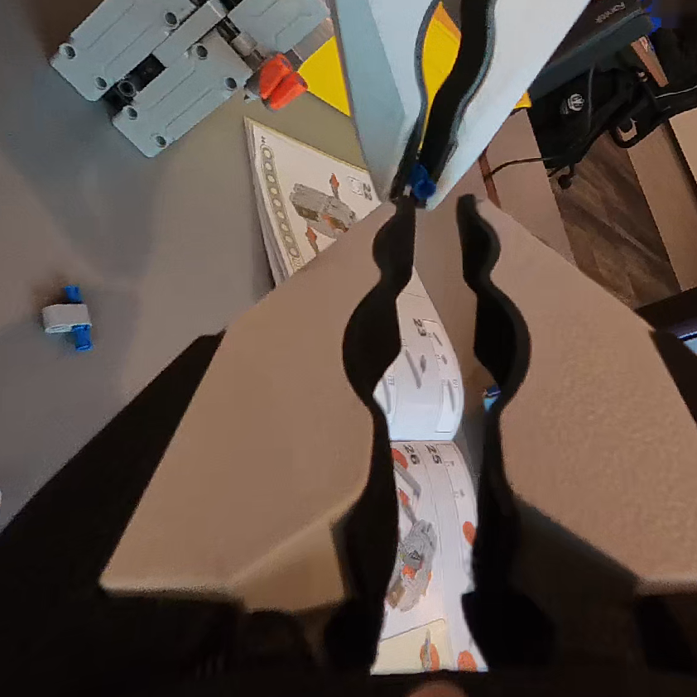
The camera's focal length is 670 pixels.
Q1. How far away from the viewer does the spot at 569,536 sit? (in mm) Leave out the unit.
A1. 68

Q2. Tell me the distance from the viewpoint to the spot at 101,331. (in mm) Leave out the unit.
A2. 267

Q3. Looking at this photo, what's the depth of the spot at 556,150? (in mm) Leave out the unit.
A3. 2644

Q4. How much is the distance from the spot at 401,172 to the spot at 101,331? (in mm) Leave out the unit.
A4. 159

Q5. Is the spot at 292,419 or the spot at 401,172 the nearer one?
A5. spot at 292,419

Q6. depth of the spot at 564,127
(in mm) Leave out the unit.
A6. 2574

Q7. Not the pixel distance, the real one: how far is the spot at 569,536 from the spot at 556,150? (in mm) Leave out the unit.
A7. 2857

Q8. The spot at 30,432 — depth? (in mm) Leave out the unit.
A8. 238

